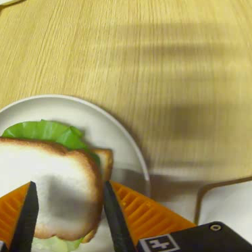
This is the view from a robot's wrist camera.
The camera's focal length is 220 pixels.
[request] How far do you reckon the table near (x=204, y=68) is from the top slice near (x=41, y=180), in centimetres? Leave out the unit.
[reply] 20.8
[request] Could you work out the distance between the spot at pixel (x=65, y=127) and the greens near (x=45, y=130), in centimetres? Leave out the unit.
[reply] 2.2
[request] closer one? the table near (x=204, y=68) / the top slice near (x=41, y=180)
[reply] top slice
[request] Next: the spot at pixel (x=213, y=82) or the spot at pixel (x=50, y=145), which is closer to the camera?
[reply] spot at pixel (x=50, y=145)
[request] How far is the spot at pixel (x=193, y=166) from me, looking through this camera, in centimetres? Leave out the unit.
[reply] 20.7
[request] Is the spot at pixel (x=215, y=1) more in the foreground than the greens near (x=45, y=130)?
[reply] no
